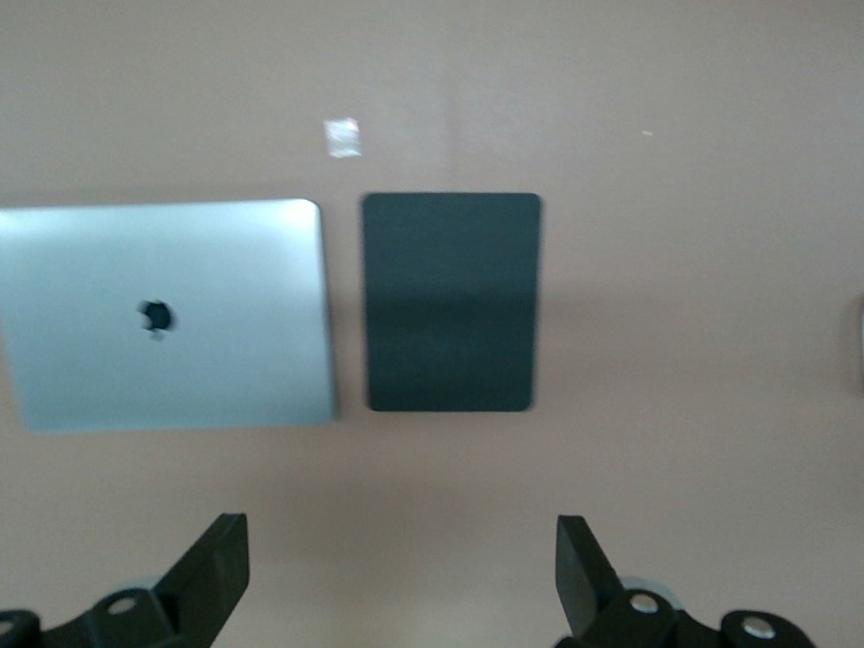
Scanning the gripper right-to-left across the camera view, does it line up with the laptop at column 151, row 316 after or before crossing where it is now?
After
If the photo were rotated a quarter turn counterclockwise, would the laptop end up nearer the bottom or top?
Bottom
